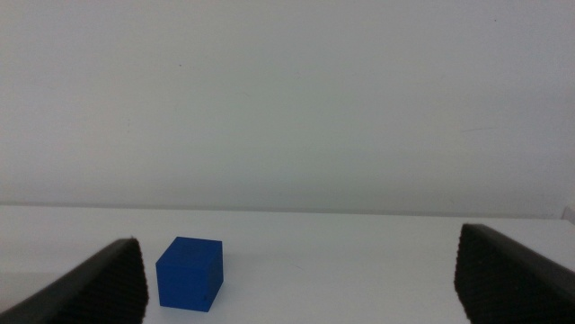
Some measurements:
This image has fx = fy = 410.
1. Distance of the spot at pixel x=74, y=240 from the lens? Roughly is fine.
That's 21 inches.
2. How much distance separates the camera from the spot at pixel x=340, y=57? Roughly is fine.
The camera is 22 inches from the spot at pixel x=340, y=57.
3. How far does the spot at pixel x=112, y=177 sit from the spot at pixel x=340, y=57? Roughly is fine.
They're about 16 inches apart.
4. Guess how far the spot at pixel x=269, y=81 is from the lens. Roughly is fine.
Around 23 inches.
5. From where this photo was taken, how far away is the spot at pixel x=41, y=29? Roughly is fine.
It's roughly 22 inches from the lens.
